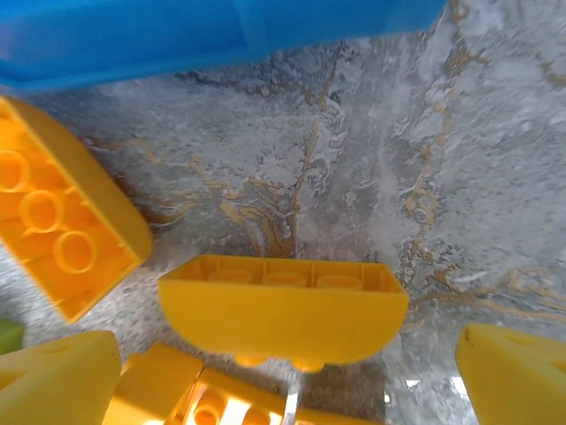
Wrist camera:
[request] Guess how far the curved orange brick seen at [283, 309] is from the lens. Give it in inches.
[reply] Approx. 3.3 inches.
[request] Guess how far the orange studded plastic brick seen at [62, 239] is from the lens. Give it in inches.
[reply] Approx. 4.0 inches.
[request] Guess how far pixel [540, 302] is from the lens. Give it in inches.
[reply] Approx. 4.3 inches.
[request] Guess how far pixel [180, 247] is from the lens. Give it in inches.
[reply] Approx. 4.8 inches.
[request] Guess how far pixel [246, 233] is from the lens. Give it in inches.
[reply] Approx. 4.6 inches.
[request] Guess how far pixel [233, 404] is from the lens. Give it in inches.
[reply] Approx. 4.4 inches.
